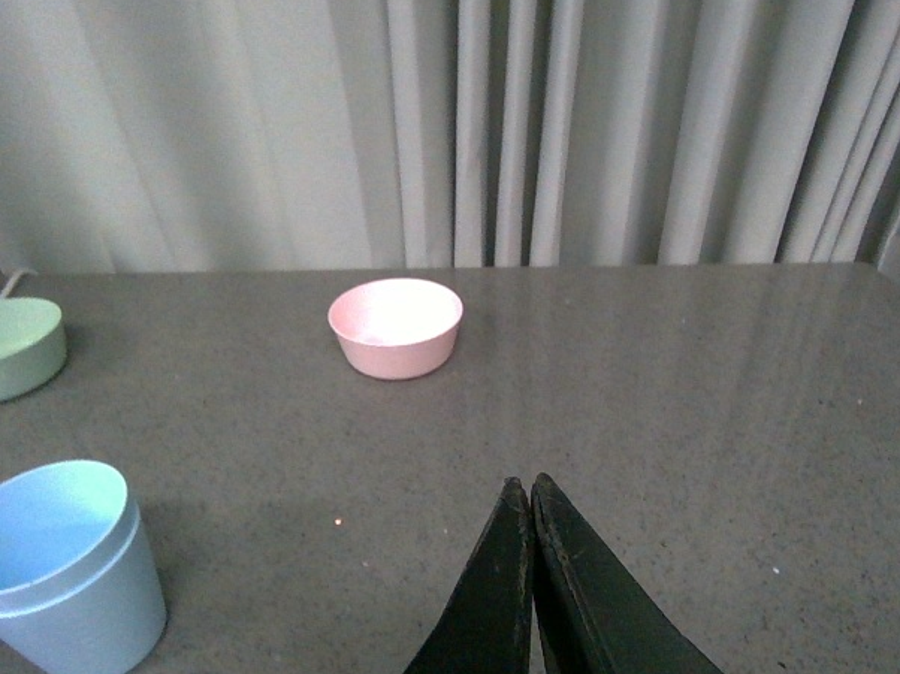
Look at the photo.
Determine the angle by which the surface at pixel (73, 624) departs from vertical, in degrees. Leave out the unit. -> 5
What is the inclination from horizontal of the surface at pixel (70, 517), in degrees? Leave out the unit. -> 72
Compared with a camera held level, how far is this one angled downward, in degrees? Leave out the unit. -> 32
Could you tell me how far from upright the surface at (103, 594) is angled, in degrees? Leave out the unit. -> 4
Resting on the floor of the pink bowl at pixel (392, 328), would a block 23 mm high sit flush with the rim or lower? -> yes
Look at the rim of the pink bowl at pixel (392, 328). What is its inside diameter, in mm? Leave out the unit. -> 112
